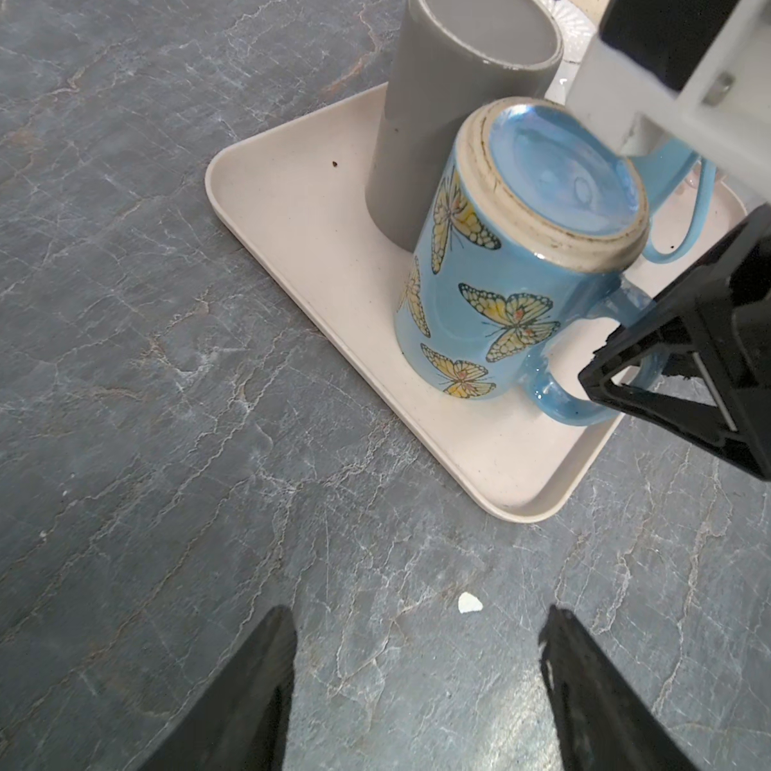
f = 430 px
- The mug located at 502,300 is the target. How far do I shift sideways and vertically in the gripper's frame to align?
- Right 34 millimeters and up 36 millimeters.
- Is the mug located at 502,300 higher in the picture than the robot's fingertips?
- Yes.
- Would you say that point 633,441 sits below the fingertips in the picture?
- No.
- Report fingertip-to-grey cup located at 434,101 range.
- Approx. 204 millimeters.
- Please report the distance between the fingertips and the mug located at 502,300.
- Approx. 120 millimeters.
